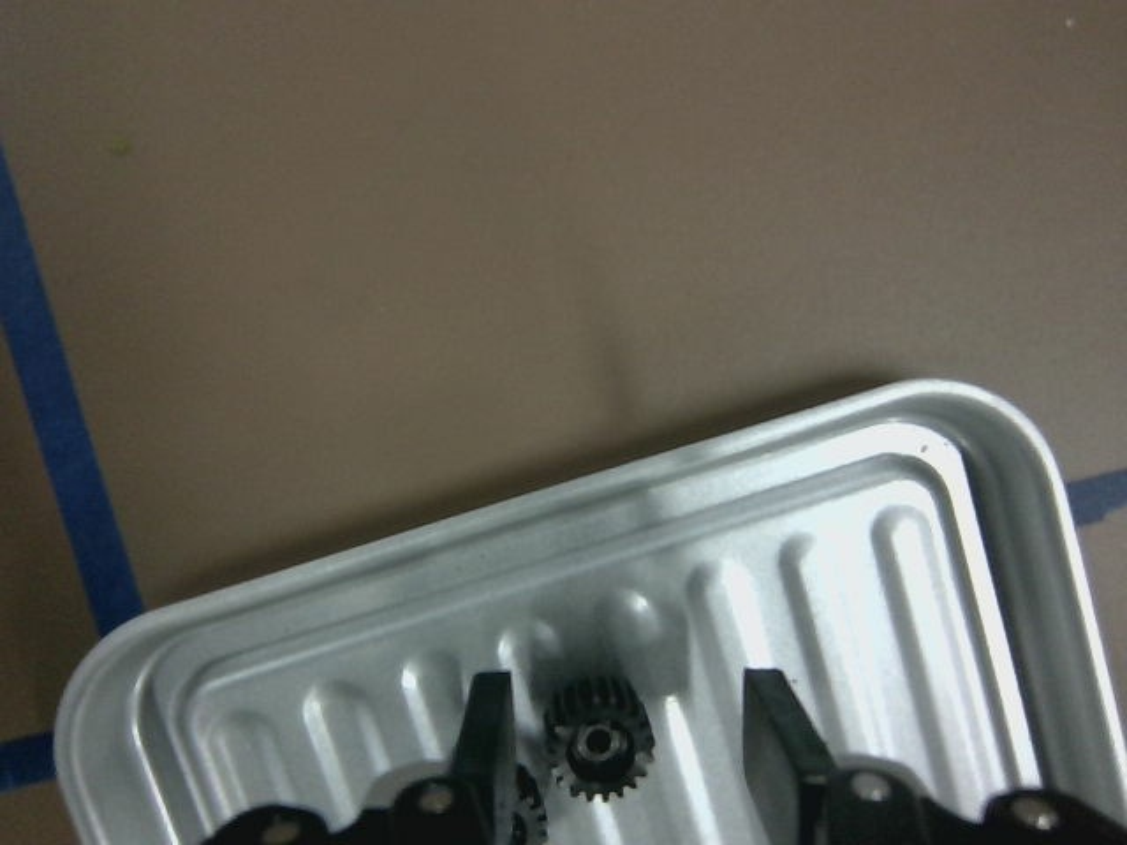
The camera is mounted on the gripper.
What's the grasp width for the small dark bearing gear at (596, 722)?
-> 2.0 centimeters
